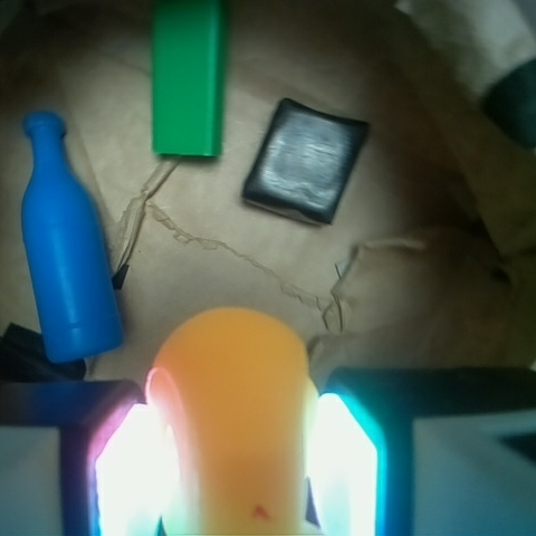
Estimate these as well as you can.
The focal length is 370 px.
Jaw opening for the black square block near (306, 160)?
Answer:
39 mm
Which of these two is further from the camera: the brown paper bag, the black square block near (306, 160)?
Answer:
the brown paper bag
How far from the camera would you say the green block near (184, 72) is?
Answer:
148 mm
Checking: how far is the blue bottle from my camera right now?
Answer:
151 mm
